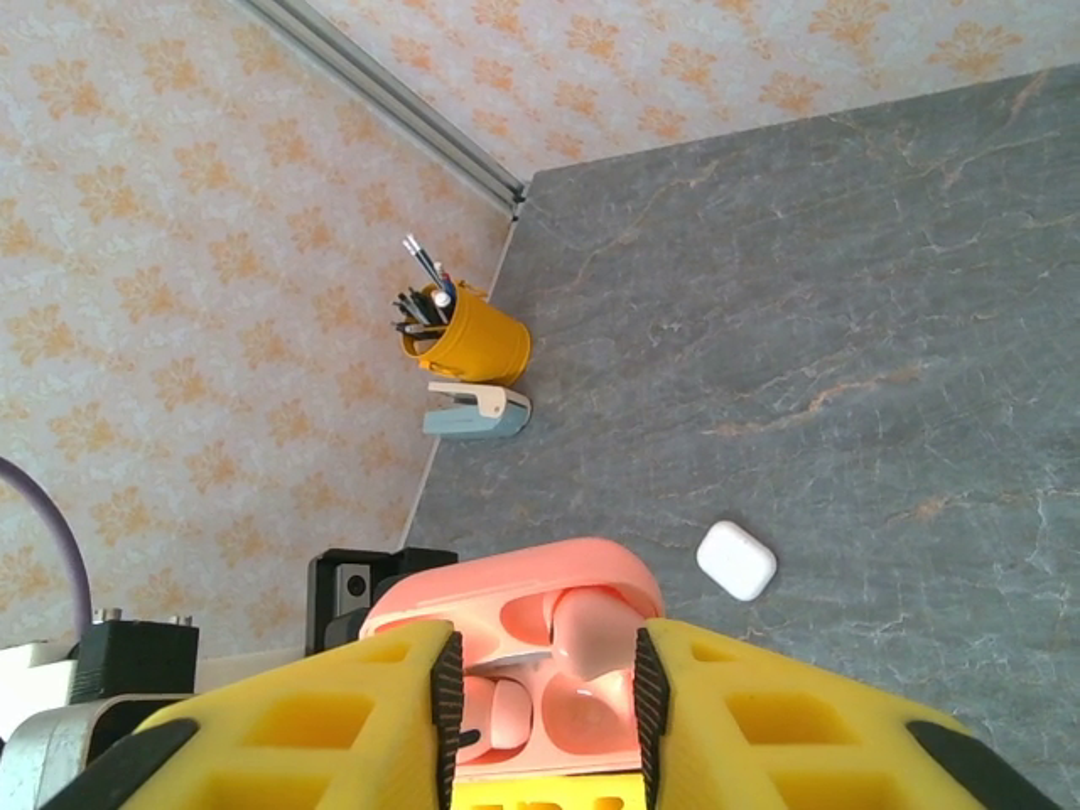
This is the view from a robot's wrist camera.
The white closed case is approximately 0.06 meters in width.
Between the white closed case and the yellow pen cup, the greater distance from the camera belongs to the yellow pen cup.
